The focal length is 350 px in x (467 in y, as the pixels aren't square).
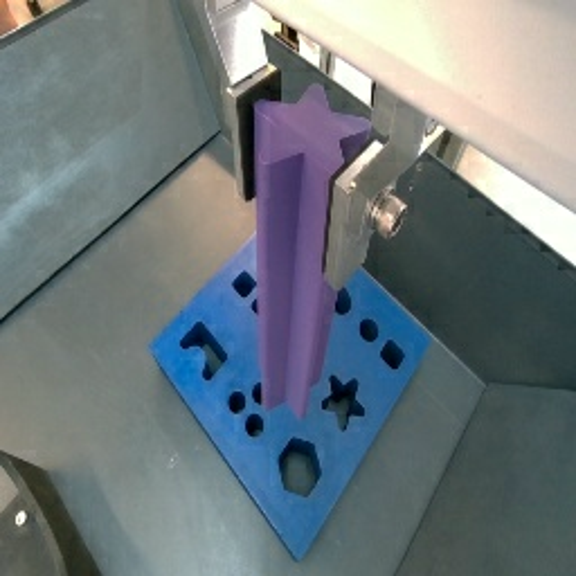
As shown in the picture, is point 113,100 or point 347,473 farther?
point 113,100

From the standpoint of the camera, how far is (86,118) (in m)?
0.49

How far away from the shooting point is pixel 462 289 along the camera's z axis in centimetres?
41.0

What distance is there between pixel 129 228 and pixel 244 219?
0.17 meters

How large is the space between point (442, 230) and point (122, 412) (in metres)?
0.41

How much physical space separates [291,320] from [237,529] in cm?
27.1

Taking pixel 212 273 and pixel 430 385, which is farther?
pixel 212 273

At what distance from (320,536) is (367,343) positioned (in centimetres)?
16.4

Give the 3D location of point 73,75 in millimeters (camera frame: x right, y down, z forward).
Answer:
(-289, -221, 481)

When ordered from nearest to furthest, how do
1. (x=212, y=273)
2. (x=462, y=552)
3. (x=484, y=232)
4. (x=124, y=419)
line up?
(x=462, y=552)
(x=484, y=232)
(x=124, y=419)
(x=212, y=273)

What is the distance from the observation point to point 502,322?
1.278 ft

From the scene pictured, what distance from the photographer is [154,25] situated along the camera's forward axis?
53.4cm

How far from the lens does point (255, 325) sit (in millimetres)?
407

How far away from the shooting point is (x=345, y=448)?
1.167 feet

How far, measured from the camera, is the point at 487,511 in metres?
0.34

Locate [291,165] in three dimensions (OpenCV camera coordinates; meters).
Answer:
(0.004, -0.033, 0.125)

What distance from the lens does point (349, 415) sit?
391 millimetres

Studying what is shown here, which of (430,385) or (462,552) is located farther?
(430,385)

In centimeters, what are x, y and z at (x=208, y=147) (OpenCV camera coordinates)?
(-12.3, -17.6, 58.6)

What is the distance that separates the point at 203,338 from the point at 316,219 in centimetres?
32.8

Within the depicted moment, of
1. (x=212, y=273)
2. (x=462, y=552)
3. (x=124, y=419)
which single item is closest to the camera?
(x=462, y=552)

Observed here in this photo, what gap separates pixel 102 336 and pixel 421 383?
0.41 metres

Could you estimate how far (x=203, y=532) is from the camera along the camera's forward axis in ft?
1.21
